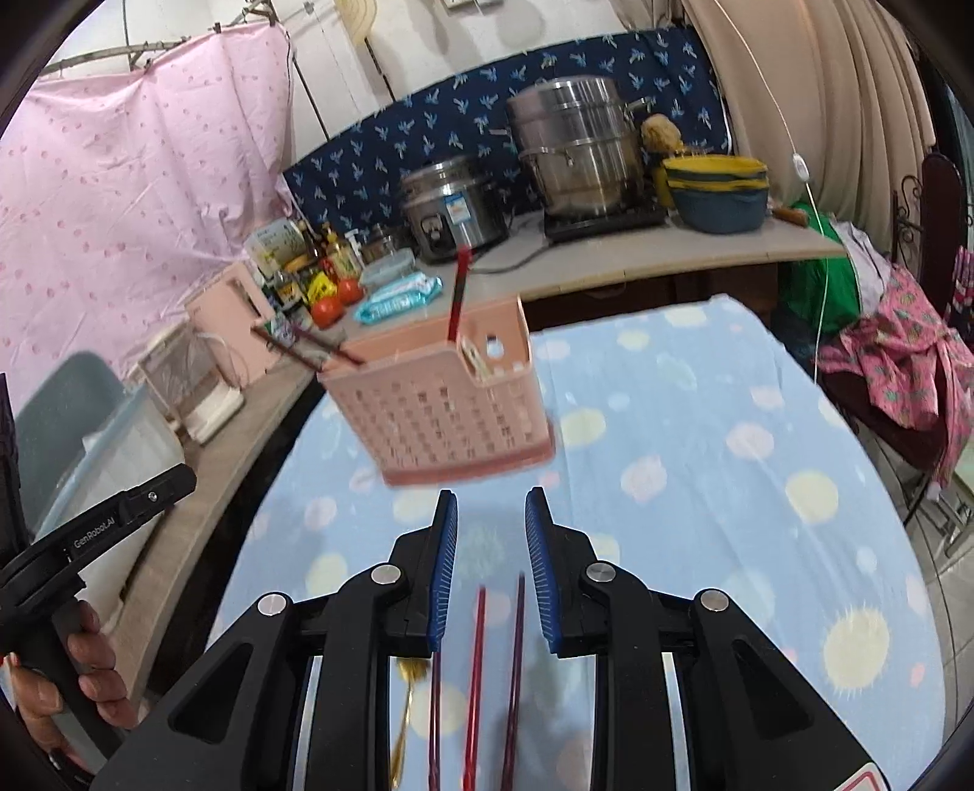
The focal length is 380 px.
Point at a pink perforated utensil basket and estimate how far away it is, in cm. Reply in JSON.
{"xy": [427, 421], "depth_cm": 32.6}
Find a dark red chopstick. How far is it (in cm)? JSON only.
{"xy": [458, 286], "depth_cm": 24.9}
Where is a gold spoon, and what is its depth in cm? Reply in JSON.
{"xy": [414, 671], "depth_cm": 22.6}
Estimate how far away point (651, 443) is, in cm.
32.6
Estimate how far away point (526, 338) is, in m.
0.318
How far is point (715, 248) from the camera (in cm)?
55.6
